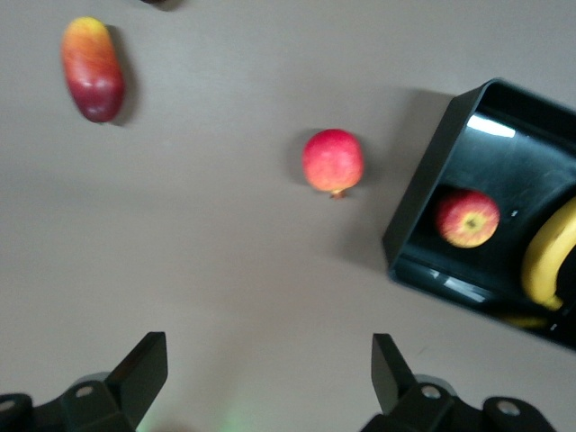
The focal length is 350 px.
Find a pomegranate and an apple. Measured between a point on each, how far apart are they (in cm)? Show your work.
Pomegranate: at (333, 161), depth ≈ 40.6 cm
Apple: at (467, 219), depth ≈ 41.8 cm
Gap across the image ≈ 17.7 cm
Depth gap = 41.8 − 40.6 = 1.2 cm
Straight-line distance = √(gap across the image² + depth gap²) = √(17.7² + 1.2²) = 17.7 cm
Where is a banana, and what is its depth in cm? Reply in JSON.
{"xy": [549, 261], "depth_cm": 45.1}
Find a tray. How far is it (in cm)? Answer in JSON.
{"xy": [423, 193], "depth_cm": 40.2}
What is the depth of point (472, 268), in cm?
50.6
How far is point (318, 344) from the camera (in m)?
0.56
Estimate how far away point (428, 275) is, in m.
0.50
